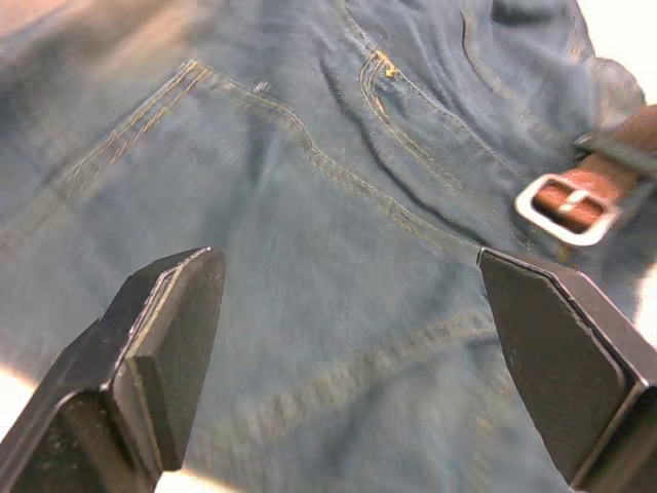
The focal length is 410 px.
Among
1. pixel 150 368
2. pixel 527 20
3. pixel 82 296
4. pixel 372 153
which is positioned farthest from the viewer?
pixel 527 20

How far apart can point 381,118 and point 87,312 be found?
184 millimetres

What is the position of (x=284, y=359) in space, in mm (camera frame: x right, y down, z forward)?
(-19, 51, 181)

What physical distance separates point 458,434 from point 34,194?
222 mm

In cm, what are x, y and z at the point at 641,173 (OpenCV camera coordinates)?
(20.0, -4.6, 25.4)

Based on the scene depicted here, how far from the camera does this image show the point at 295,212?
206mm

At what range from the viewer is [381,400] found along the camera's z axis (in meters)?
0.185

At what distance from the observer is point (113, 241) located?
17.7 cm

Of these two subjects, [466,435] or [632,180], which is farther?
[632,180]

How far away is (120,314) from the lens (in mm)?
66

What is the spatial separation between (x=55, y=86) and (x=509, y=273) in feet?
0.720

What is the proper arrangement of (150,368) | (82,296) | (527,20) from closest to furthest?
(150,368), (82,296), (527,20)

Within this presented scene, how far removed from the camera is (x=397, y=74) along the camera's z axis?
259 millimetres

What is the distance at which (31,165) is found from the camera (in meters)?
0.179

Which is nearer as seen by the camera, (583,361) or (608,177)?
(583,361)

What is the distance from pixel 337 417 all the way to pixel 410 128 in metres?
0.167

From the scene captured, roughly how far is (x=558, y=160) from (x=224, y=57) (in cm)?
22.7

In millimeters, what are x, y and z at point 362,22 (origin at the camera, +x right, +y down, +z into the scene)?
(24, -151, 271)

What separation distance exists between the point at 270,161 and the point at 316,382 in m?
0.111

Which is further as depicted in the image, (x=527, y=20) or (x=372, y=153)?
(x=527, y=20)

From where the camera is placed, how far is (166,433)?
2.64 inches

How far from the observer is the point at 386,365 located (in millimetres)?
191

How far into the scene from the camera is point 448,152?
0.802 ft
